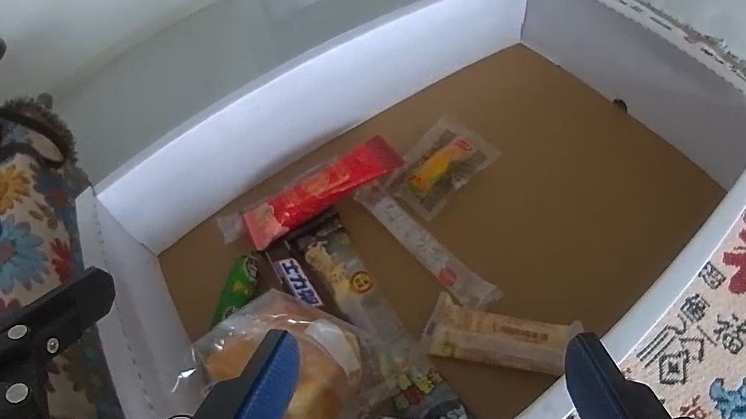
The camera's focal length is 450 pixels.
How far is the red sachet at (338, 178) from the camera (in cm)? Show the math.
Physical size ~ 13.9 cm
Opposite edges: (248, 233), (391, 147)
Size in pixels = sqrt((391 - 248)**2 + (233 - 147)**2) = 167 px
Distance = focal length * physical size / size in pixels = 450 * 13.9 / 167 = 37.5 cm
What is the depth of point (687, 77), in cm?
32.9
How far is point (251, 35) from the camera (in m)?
1.51
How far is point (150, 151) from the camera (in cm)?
30.1
